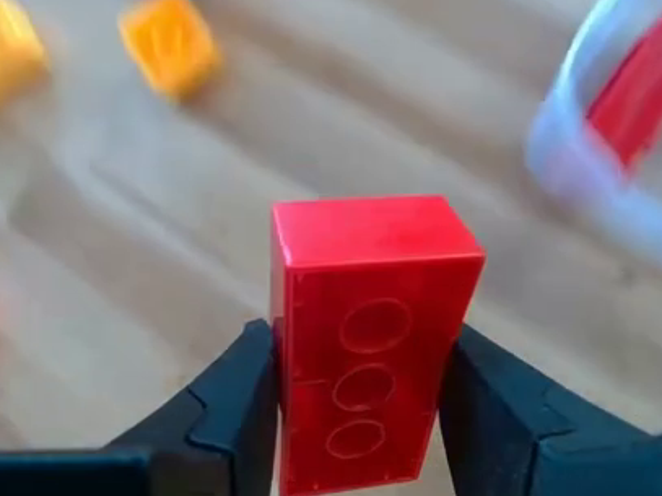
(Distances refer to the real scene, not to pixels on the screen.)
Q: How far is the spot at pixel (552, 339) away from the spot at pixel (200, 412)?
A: 190 millimetres
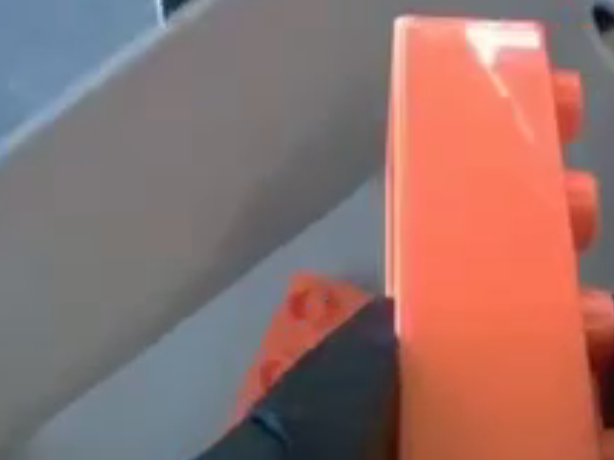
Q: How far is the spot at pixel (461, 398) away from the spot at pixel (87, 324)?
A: 148 millimetres
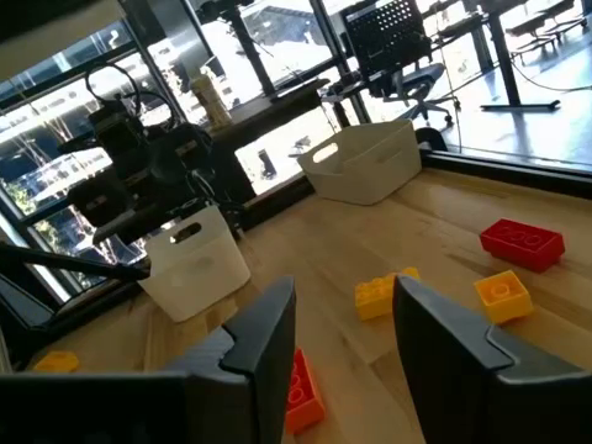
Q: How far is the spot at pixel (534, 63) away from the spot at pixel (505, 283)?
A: 4066 millimetres
